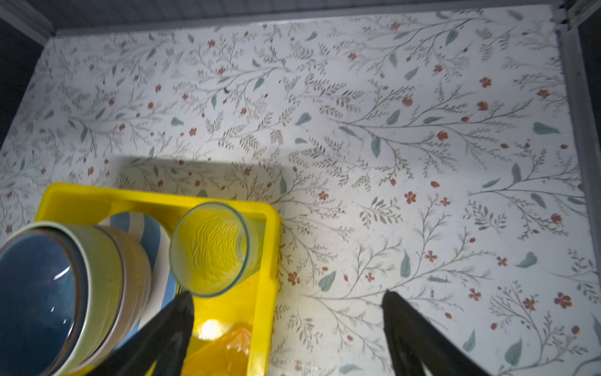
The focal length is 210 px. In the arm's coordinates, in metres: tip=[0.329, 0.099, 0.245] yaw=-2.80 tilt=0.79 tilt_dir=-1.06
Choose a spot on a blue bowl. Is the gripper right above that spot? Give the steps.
Blue bowl: at (42, 267)
Going straight down, the gripper lands at: (315, 270)
Offset right in the picture ≈ -0.330 m
Offset up in the picture ≈ 0.009 m
Picture right, in the arm's axes = (cos(yaw), sin(yaw)) = (cos(-2.80), sin(-2.80)) = (-0.942, -0.335)
Picture up, in the arm's axes = (-sin(yaw), cos(yaw)) = (0.335, -0.942)
Move = offset right × picture right + offset up × picture up = -0.330 × (-0.942, -0.335) + 0.009 × (0.335, -0.942) = (0.314, 0.102) m
Target = tip + move = (0.329, 0.099) + (0.314, 0.102) = (0.643, 0.201) m
Length of the move = √(0.314² + 0.102²) = 0.330 m
Lined up (within 0.02 m)? 0.330 ≥ 0.02, so no
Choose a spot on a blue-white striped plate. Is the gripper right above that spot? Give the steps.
Blue-white striped plate: at (141, 225)
Going straight down, the gripper lands at: (315, 270)
Offset right in the picture ≈ -0.268 m
Offset up in the picture ≈ 0.065 m
Picture right, in the arm's axes = (cos(yaw), sin(yaw)) = (cos(-2.80), sin(-2.80)) = (-0.942, -0.335)
Picture up, in the arm's axes = (-sin(yaw), cos(yaw)) = (0.335, -0.942)
Move = offset right × picture right + offset up × picture up = -0.268 × (-0.942, -0.335) + 0.065 × (0.335, -0.942) = (0.274, 0.029) m
Target = tip + move = (0.329, 0.099) + (0.274, 0.029) = (0.603, 0.128) m
Length of the move = √(0.274² + 0.029²) = 0.276 m
Lined up (within 0.02 m)? 0.276 ≥ 0.02, so no
